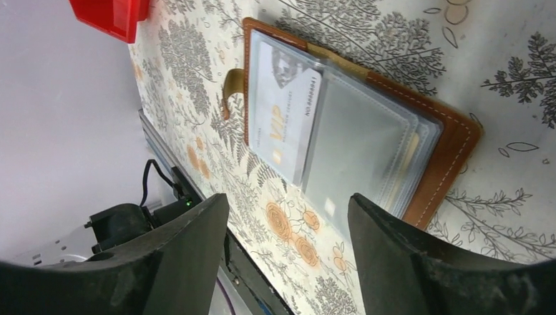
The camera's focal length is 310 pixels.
* **camera range to the point at (17, 139):** 22.4 in
* **the point at (215, 256) distance from viewpoint:** 4.9 in
* **straight-line distance the point at (215, 256) to the point at (255, 77):** 5.0 in
* **depth excess of the point at (355, 84) over the point at (477, 9):** 1.6 in
* **measured distance the point at (240, 286) to the point at (17, 139):** 19.0 in
* **depth at the point at (240, 286):** 18.1 in
* **the point at (255, 77) camera range:** 8.3 in
* **camera-to-point at (349, 175) distance:** 6.5 in
